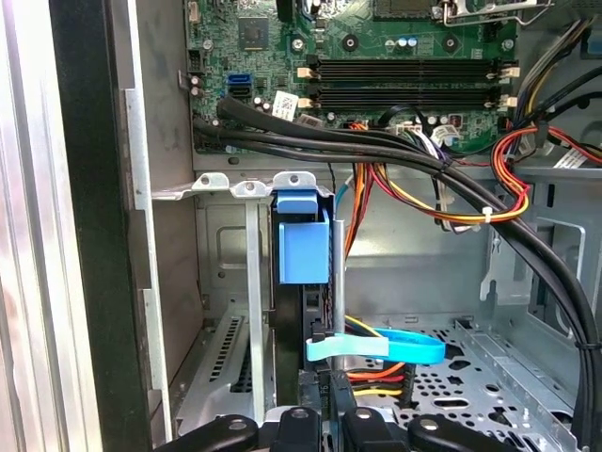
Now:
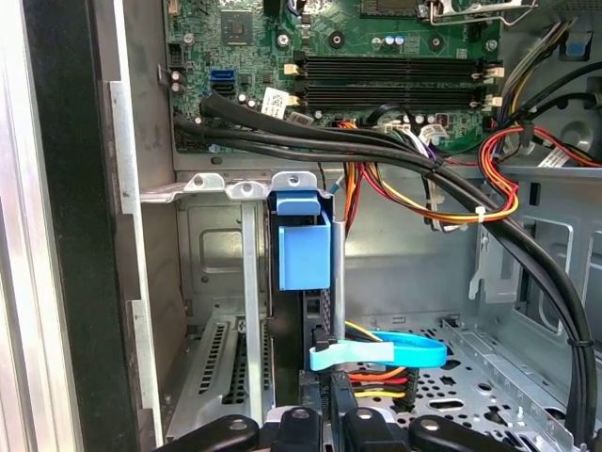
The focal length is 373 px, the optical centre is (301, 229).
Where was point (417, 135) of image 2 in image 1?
[428, 135]
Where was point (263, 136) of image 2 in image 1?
[273, 137]
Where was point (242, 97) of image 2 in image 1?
[257, 100]
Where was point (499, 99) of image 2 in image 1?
[515, 99]
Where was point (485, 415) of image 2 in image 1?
[490, 416]
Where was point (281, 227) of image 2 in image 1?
[281, 224]
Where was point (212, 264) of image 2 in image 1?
[228, 260]
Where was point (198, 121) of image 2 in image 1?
[215, 123]
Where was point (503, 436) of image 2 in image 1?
[506, 436]
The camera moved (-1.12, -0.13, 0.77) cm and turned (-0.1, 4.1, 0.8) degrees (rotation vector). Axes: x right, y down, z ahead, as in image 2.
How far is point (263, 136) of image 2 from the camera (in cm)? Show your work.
In image 1: (273, 137)
Lens distortion: small
With the camera's turn undone = (273, 137) rotated by (0.1, -4.1, -0.8) degrees = (245, 136)
Disparity in x = 245 − 263 = -18 px
Pixels from centre = 245 − 301 = -56 px
Depth = (focal length × move right − pixels from centre × move ahead) / disparity = (373 × (-1.12) − (-56) × 0.77) / (-18) = (-417.76 − (-43.12)) / (-18) = -374.64 / (-18) = 20.8 cm
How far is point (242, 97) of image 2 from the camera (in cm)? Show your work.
In image 1: (257, 100)
Lens distortion: small
With the camera's turn undone = (257, 100) rotated by (0.1, -4.1, -0.8) degrees = (228, 99)
Disparity in x = 228 − 242 = -14 px
Pixels from centre = 228 − 301 = -73 px
Depth = (focal length × move right − pixels from centre × move ahead) / disparity = (373 × (-1.12) − (-73) × 0.77) / (-14) = (-417.76 − (-56.21)) / (-14) = -361.55 / (-14) = 25.8 cm
